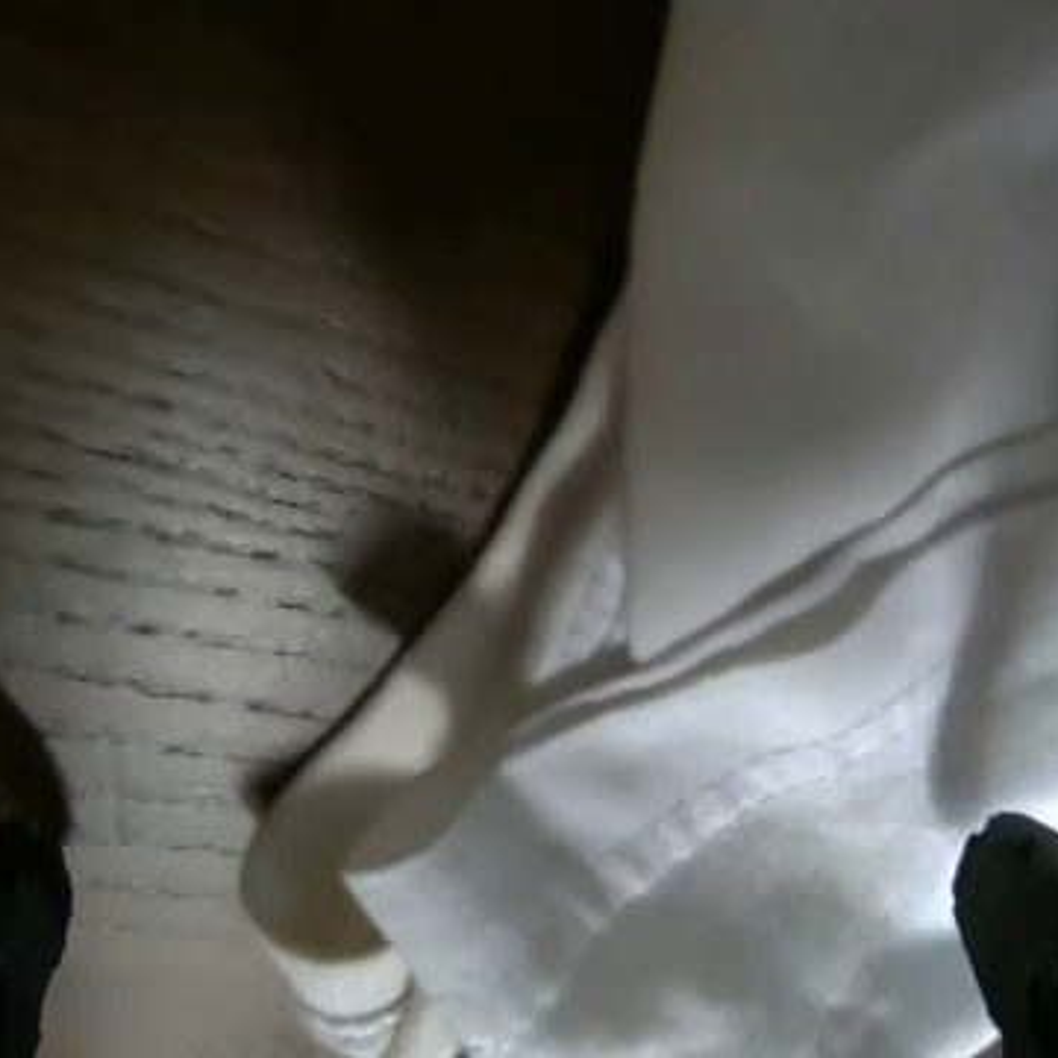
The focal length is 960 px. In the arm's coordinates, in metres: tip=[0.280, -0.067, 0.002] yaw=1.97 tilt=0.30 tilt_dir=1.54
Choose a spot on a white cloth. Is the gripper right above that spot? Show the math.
White cloth: at (968, 548)
Where the gripper would land: (504, 868)
Offset right in the picture ≈ 0.046 m
Offset up in the picture ≈ 0.031 m
Picture right, in the arm's axes = (cos(yaw), sin(yaw)) = (cos(1.97), sin(1.97)) = (-0.389, 0.921)
Picture up, in the arm's axes = (-sin(yaw), cos(yaw)) = (-0.921, -0.389)
Move = offset right · picture right + offset up · picture up = 0.046 · (-0.389, 0.921) + 0.031 · (-0.921, -0.389) = (-0.046, 0.030) m
Goal = tip + move = (0.280, -0.067) + (-0.046, 0.030) = (0.234, -0.037) m
Length of the move = √((-0.046)² + 0.030²) = 0.055 m
Lined up (within 0.02 m)? 0.055 ≥ 0.02, so no
